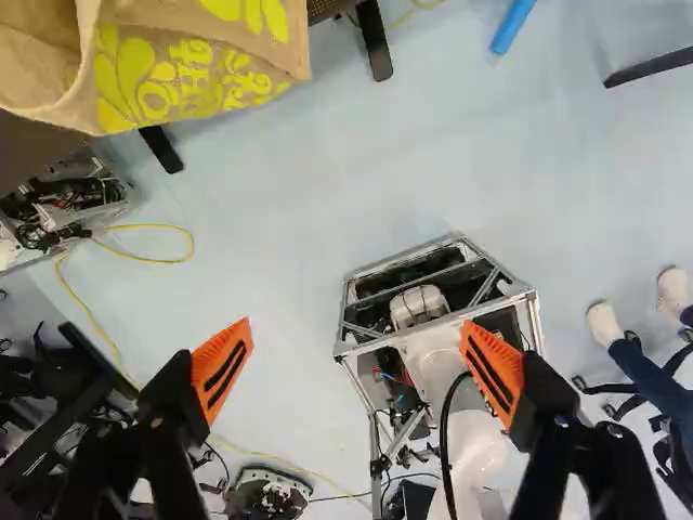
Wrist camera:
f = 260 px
> please estimate depth for point [93, 449]
Use cm.
9.0cm.
> please estimate depth for the bag at [196, 65]
Use cm.
26.3cm.
> please estimate depth for point [613, 81]
Use cm.
87.2cm.
